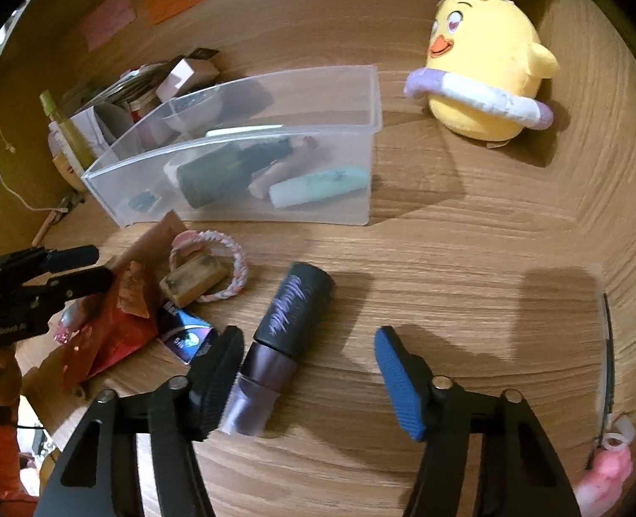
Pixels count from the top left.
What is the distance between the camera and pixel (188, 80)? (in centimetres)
I'd estimate 26.1 centimetres.

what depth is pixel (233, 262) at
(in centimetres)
Estimated at 16.9 centimetres.

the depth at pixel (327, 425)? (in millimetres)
Depth: 103 millimetres.

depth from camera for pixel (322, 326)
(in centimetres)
It's roughly 13.5 centimetres from the lens.

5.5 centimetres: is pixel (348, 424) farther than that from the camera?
Yes.

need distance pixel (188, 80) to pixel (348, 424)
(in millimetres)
Around 407 millimetres.

